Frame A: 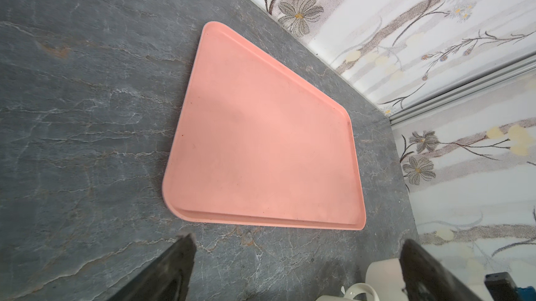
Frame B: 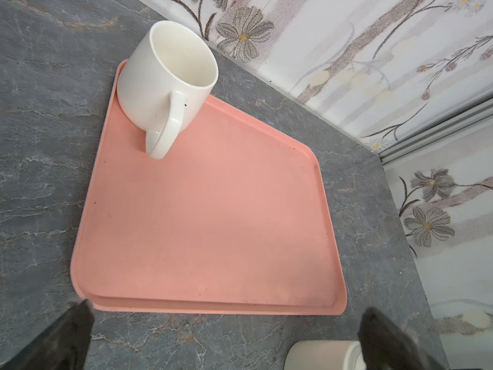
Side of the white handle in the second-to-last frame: right.
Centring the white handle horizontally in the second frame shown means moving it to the right.
